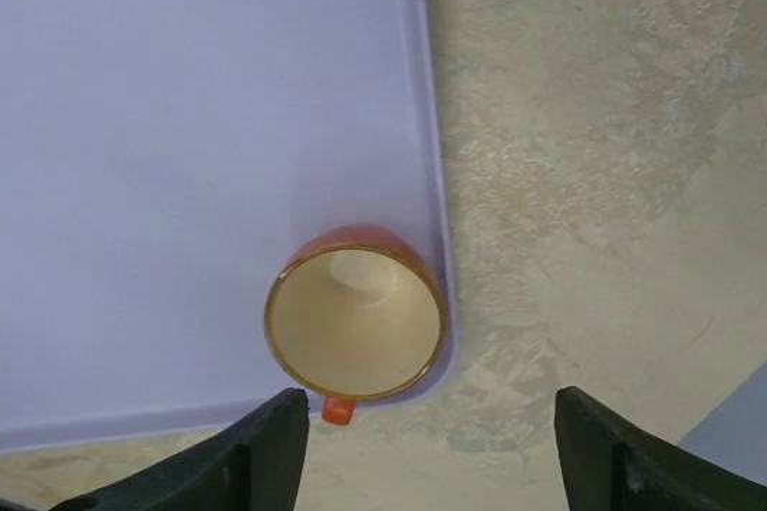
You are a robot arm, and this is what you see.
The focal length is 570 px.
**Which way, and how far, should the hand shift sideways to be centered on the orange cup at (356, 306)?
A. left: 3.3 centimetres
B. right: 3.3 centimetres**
A. left: 3.3 centimetres

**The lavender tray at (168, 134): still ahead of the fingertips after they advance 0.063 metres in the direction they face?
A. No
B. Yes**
B. Yes

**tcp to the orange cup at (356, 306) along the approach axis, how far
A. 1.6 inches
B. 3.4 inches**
B. 3.4 inches

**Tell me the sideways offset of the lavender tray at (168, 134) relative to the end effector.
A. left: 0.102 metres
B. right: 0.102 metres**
A. left: 0.102 metres

